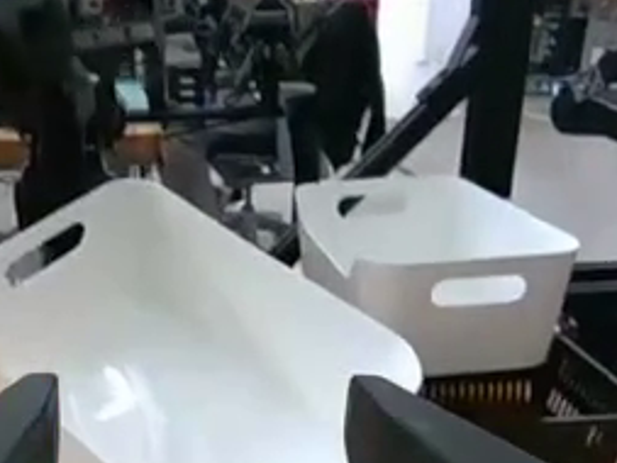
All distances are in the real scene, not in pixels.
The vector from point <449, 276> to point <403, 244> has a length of 17 cm.
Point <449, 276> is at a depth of 50 cm.
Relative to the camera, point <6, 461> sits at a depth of 7 cm.
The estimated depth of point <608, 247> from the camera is 323 cm.
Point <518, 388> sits 56 cm from the camera.
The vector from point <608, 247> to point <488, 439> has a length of 331 cm.
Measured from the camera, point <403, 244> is 67 cm away.
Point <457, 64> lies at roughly 71 cm from the camera.
